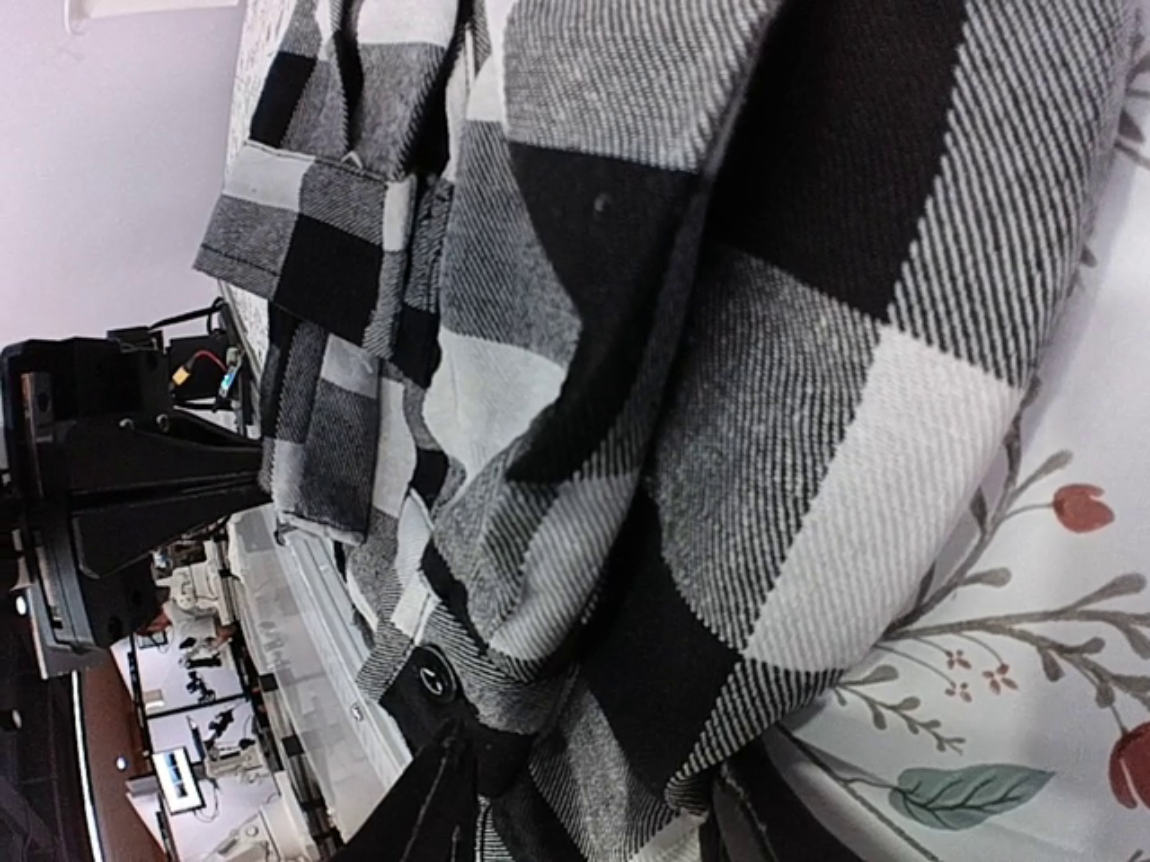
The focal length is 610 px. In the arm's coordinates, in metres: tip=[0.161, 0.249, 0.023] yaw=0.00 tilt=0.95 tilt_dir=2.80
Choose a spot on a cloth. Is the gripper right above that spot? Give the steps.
Cloth: pixel (665, 300)
Spot straight below the gripper: (591, 739)
Offset right in the picture ≈ 0.021 m
Offset up in the picture ≈ 0.069 m
Picture right, in the arm's axes = (cos(yaw), sin(yaw)) = (cos(0.00), sin(0.00)) = (1.000, 0.000)
Picture up, in the arm's axes = (-sin(yaw), cos(yaw)) = (0.000, 1.000)
Move = offset right * picture right + offset up * picture up = 0.021 * (1.000, 0.000) + 0.069 * (0.000, 1.000) = (0.021, 0.069) m
New position = tip + move = (0.161, 0.249) + (0.021, 0.069) = (0.182, 0.318) m
Length of the move = sqrt(0.021^2 + 0.069^2) = 0.072 m
Lined up (within 0.02 m)? 0.072 >= 0.02, so no
